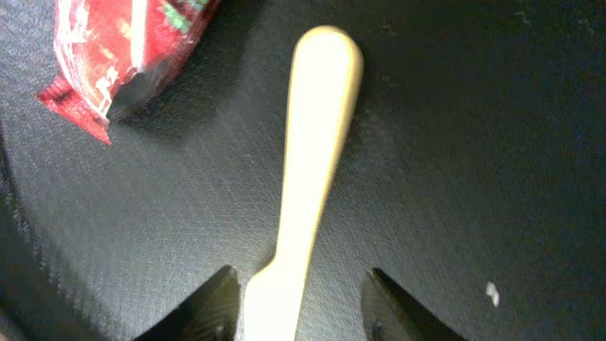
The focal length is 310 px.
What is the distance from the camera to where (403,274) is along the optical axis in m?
0.14

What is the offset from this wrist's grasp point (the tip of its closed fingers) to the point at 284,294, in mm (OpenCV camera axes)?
(-7, 21, 43)

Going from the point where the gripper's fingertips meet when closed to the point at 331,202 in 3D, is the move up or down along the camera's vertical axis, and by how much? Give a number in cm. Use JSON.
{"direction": "up", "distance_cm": 2.1}

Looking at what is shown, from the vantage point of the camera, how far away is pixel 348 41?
11.1cm

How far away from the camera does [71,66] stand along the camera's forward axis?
0.10 metres

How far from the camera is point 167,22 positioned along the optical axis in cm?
10.0

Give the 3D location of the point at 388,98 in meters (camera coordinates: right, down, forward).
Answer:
(0.035, -0.028, 0.120)

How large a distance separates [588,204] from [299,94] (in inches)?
4.96

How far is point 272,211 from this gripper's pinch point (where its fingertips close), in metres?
0.04

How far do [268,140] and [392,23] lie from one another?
65 millimetres

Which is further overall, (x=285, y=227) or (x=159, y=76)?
(x=285, y=227)

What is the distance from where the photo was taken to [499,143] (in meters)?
0.12

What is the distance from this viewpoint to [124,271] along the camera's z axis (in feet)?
0.48

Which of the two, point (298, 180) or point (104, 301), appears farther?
point (104, 301)

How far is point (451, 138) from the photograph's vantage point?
12.2 cm

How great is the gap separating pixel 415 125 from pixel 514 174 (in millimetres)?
46

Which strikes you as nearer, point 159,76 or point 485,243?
point 159,76

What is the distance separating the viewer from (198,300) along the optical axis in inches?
2.73

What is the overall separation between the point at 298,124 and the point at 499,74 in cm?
7.9

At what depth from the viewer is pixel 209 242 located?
0.14 m

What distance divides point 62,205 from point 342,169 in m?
0.13

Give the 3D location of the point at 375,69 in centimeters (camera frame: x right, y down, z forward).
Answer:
(2.9, -3.9, 11.8)

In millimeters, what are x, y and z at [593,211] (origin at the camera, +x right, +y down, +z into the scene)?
(120, 17, 125)

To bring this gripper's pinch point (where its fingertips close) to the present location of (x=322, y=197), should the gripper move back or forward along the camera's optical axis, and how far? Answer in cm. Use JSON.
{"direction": "forward", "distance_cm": 3.3}

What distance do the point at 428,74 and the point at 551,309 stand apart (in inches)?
4.68
